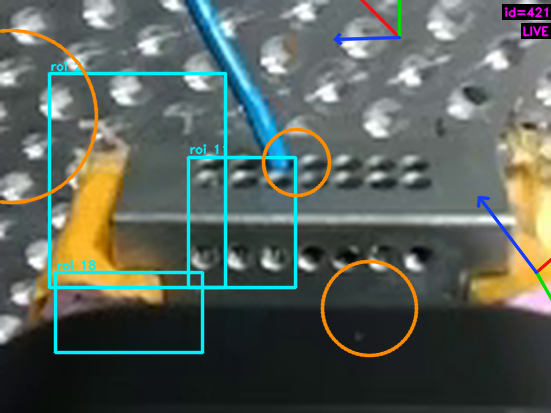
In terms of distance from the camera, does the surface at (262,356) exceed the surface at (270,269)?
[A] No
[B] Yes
A
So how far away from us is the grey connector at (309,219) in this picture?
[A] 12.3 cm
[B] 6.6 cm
A
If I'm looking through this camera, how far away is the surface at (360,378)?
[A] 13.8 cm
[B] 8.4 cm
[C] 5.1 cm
B
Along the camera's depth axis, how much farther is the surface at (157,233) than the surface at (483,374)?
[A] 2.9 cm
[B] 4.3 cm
B
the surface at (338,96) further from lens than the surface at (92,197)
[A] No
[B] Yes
B
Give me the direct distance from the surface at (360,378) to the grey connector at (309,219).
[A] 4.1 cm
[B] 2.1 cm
A
